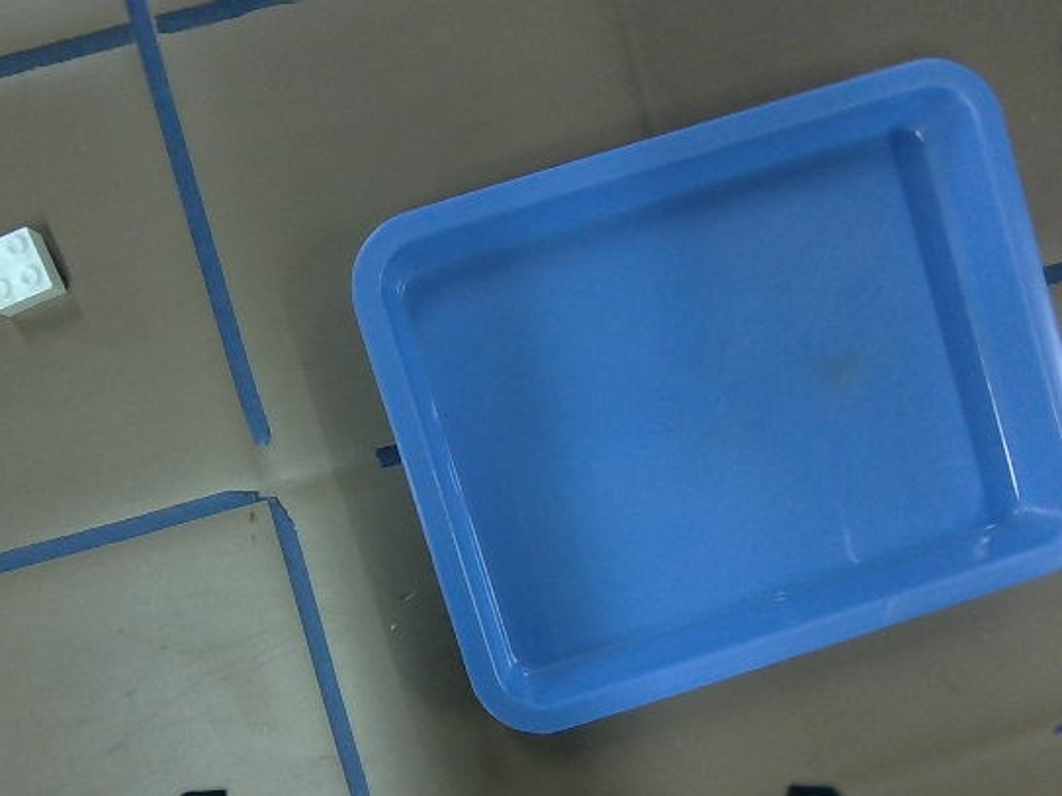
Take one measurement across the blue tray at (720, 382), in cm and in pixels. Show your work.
Physical size ≈ 26.5 cm
Edge pixels: (655, 139), (811, 650)
Apparent size = √((811 − 655)² + (650 − 139)²) = 534 px
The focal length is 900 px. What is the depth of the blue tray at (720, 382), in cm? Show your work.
Depth = focal length × physical size / apparent size = 900 × 26.5 / 534 = 44.7 cm
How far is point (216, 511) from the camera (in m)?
0.470
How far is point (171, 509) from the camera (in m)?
0.469
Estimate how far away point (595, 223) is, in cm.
47.0
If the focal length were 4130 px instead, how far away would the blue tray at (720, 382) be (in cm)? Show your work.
Depth = focal length × physical size / apparent size = 4130 × 26.5 / 534 = 205.0 cm
